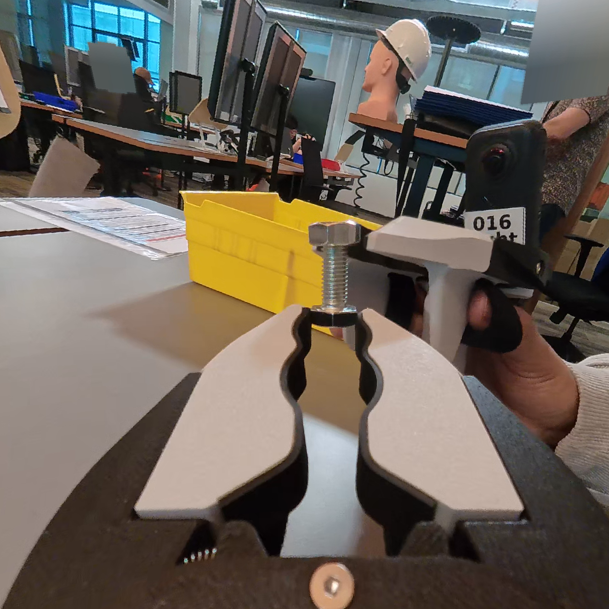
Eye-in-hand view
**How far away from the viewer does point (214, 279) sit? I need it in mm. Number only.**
453

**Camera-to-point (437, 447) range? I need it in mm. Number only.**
70

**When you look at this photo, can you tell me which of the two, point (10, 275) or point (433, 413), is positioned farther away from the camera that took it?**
point (10, 275)

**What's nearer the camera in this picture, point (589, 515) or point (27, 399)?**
point (589, 515)

